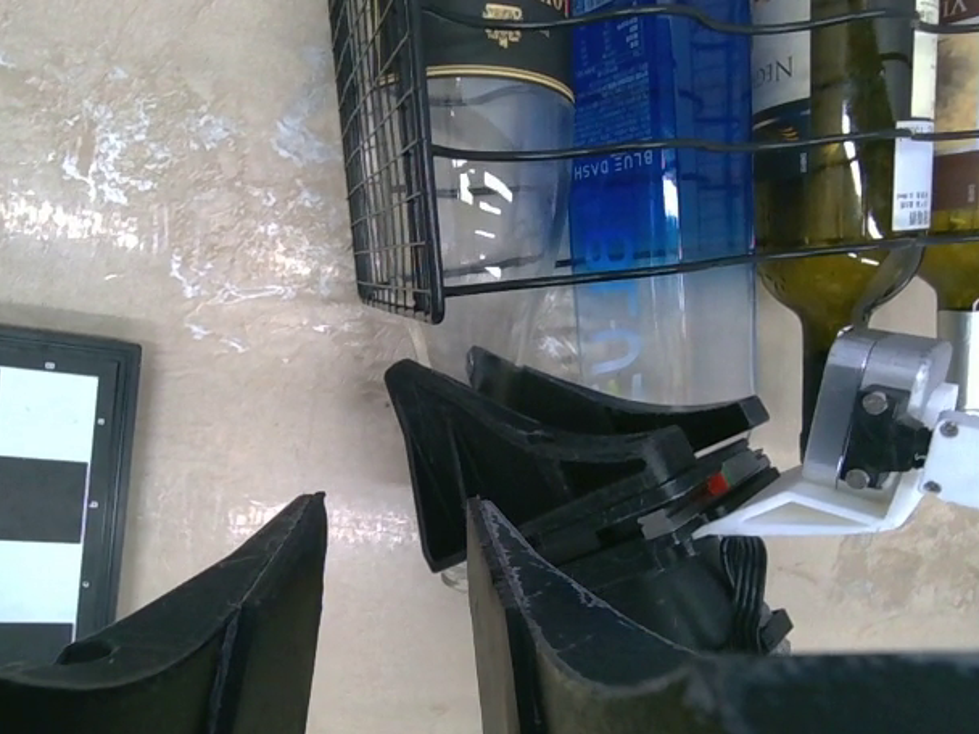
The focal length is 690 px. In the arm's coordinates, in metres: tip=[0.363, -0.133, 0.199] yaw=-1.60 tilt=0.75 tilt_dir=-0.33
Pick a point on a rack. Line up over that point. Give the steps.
Rack: at (390, 153)
Where the gripper would land: (305, 392)
Error right in the image ≈ 0.015 m
Error up in the image ≈ 0.088 m
Image right, in the arm's axes = (cos(yaw), sin(yaw)) = (cos(-1.60), sin(-1.60)) = (-0.029, -1.000)
Image up, in the arm's axes = (-sin(yaw), cos(yaw)) = (1.000, -0.029)
Move = error right * image right + error up * image up = 0.015 * (-0.029, -1.000) + 0.088 * (1.000, -0.029) = (0.088, -0.018) m
New position = tip + move = (0.363, -0.133) + (0.088, -0.018) = (0.451, -0.151) m
Length of the move = sqrt(0.088^2 + (-0.018)^2) = 0.090 m
Lined up before moving (within 0.02 m)? 0.090 >= 0.02, so no
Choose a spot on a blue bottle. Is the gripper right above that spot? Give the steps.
Blue bottle: at (660, 202)
Where the gripper would land: (305, 392)
Error right in the image ≈ 0.132 m
Error up in the image ≈ 0.083 m
Image right, in the arm's axes = (cos(yaw), sin(yaw)) = (cos(-1.60), sin(-1.60)) = (-0.029, -1.000)
Image up, in the arm's axes = (-sin(yaw), cos(yaw)) = (1.000, -0.029)
Move = error right * image right + error up * image up = 0.132 * (-0.029, -1.000) + 0.083 * (1.000, -0.029) = (0.079, -0.134) m
New position = tip + move = (0.363, -0.133) + (0.079, -0.134) = (0.442, -0.267) m
Length of the move = sqrt(0.079^2 + (-0.134)^2) = 0.156 m
Lined up (within 0.02 m)? 0.156 >= 0.02, so no
